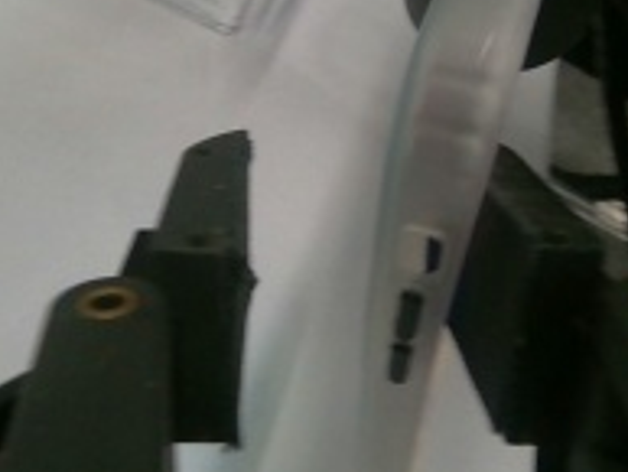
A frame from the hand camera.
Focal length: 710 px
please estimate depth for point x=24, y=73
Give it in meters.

~0.261 m

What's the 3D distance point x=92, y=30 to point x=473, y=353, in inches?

~9.7 in

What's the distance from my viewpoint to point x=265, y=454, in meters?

~0.225 m

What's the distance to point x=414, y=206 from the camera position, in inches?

~3.5 in

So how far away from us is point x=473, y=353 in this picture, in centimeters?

~9.3 cm

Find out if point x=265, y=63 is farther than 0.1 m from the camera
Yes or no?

yes

